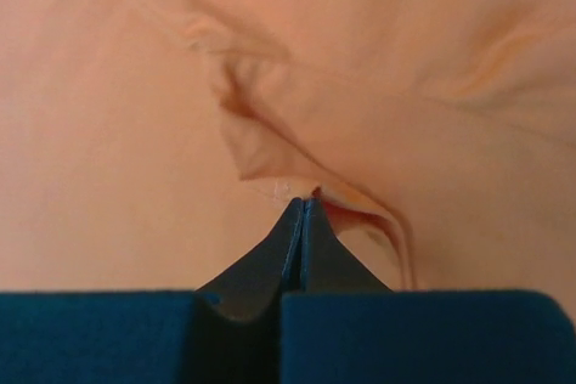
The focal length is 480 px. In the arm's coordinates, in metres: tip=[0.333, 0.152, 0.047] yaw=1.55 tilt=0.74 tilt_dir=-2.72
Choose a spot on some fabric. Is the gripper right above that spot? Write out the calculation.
Fabric: at (187, 40)
Spot straight below the gripper: (334, 184)
Gap right in the picture ≈ -0.061 m
Gap up in the picture ≈ 0.052 m
Picture right, in the arm's axes = (cos(yaw), sin(yaw)) = (cos(1.55), sin(1.55)) = (0.021, 1.000)
Picture up, in the arm's axes = (-sin(yaw), cos(yaw)) = (-1.000, 0.021)
Move = gap right * picture right + gap up * picture up = -0.061 * (0.021, 1.000) + 0.052 * (-1.000, 0.021) = (-0.053, -0.060) m
Goal = tip + move = (0.333, 0.152) + (-0.053, -0.060) = (0.280, 0.092) m
Length of the move = sqrt((-0.053)^2 + (-0.060)^2) = 0.080 m
Lined up (within 0.02 m)? 0.080 >= 0.02, so no
